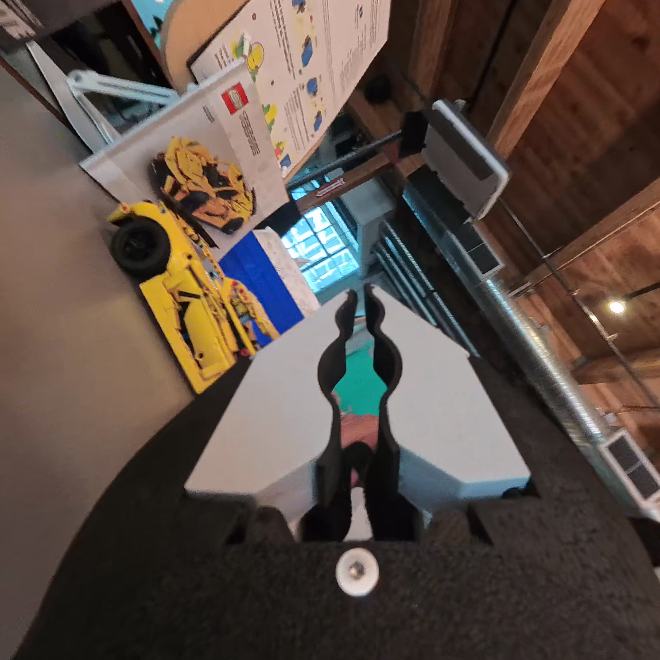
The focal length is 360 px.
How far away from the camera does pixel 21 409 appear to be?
147 millimetres

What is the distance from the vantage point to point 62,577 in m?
0.06

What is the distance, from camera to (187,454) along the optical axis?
0.241ft

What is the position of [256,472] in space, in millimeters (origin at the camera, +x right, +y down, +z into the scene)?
(-13, 27, 69)

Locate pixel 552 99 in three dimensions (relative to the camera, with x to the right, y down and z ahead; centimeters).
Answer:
(186.4, -191.6, 275.2)

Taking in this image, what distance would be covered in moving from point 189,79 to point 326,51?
0.862 feet

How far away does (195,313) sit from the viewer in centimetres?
30.0

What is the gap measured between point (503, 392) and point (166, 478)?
7.3 centimetres

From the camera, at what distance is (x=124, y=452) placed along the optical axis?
0.607 ft

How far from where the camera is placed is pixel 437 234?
4.10 meters

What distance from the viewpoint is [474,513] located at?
0.06m

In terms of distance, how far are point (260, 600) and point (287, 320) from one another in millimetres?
651

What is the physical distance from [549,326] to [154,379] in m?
4.98

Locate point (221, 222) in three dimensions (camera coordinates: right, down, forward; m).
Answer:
(-0.159, -0.162, 0.555)

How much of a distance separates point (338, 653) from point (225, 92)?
45.7 cm

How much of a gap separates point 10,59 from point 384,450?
1.600 feet

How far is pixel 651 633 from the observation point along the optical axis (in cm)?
4.4

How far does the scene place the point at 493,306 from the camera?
3811mm
